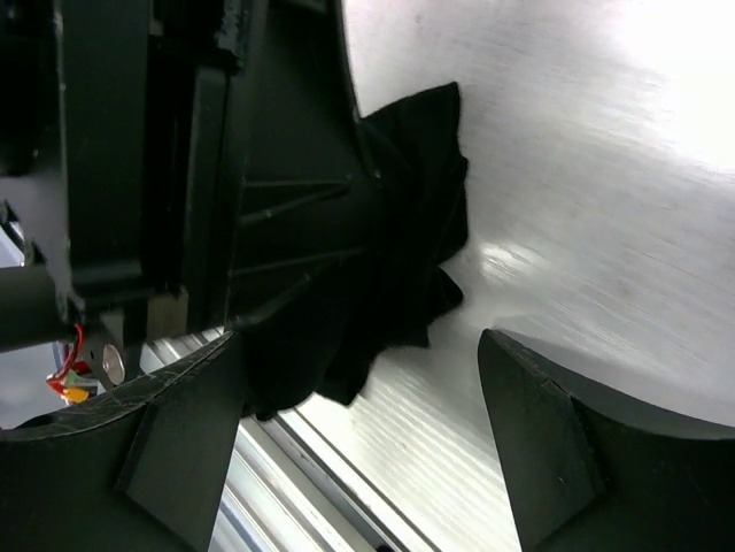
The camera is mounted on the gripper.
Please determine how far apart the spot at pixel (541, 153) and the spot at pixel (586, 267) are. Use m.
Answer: approximately 0.036 m
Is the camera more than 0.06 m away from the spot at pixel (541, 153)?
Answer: yes
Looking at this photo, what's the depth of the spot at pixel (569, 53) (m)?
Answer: approximately 0.125 m
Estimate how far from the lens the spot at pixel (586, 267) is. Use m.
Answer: approximately 0.129 m
